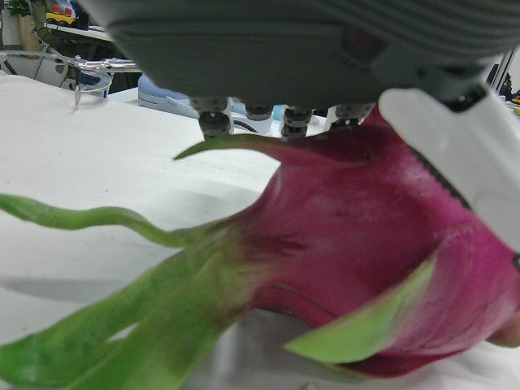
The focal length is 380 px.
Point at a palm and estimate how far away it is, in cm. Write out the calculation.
Pixel: (324, 49)
Endpoints: (123, 54), (503, 54)
Size in pixels = 503 - 123 = 380 px
Physical size ≈ 7.9 cm
Depth = focal length · physical size / size in pixels = 380 · 7.9 / 380 = 7.9 cm
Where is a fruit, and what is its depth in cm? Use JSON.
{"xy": [366, 276], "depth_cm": 12.5}
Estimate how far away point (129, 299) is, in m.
0.13
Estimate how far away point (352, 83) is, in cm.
8.9
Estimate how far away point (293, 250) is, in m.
0.13
